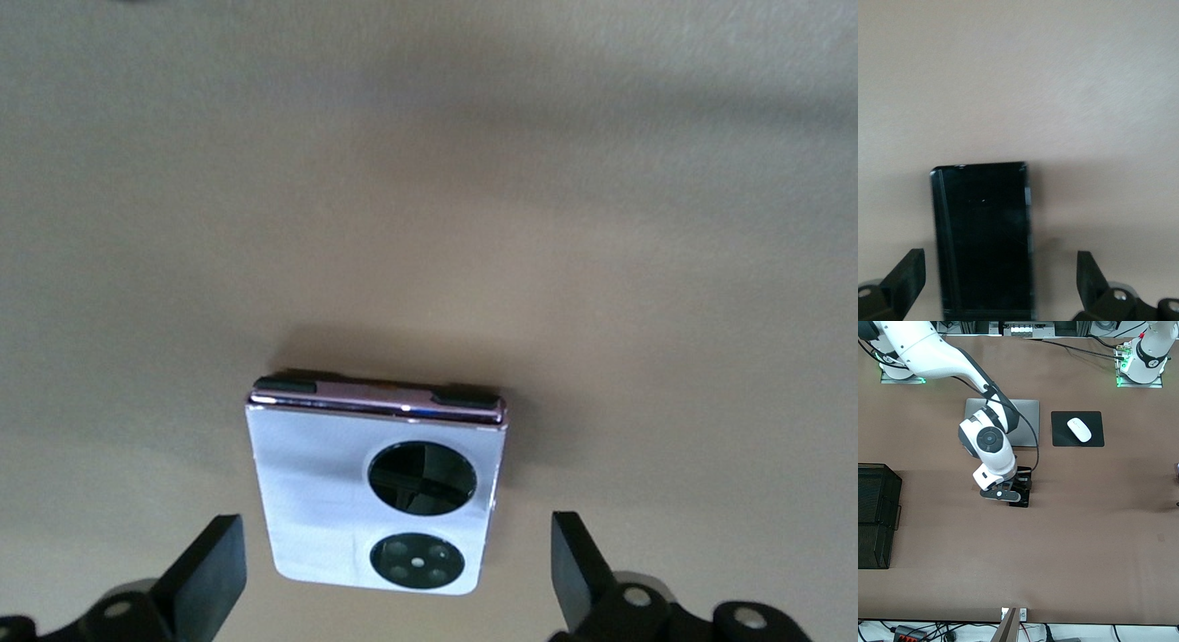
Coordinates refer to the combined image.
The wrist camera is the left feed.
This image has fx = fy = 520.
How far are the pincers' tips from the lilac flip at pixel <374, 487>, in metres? It's 0.017 metres.
